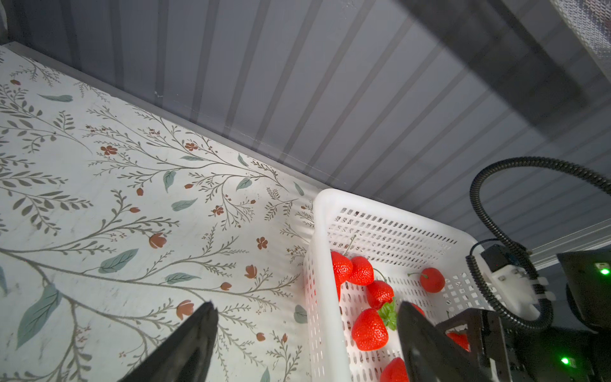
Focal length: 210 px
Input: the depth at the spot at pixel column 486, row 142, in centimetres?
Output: 38.6 cm
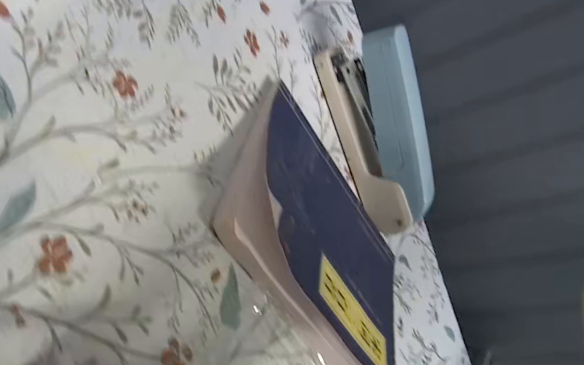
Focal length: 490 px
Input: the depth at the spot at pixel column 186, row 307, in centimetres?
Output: 23.1 cm
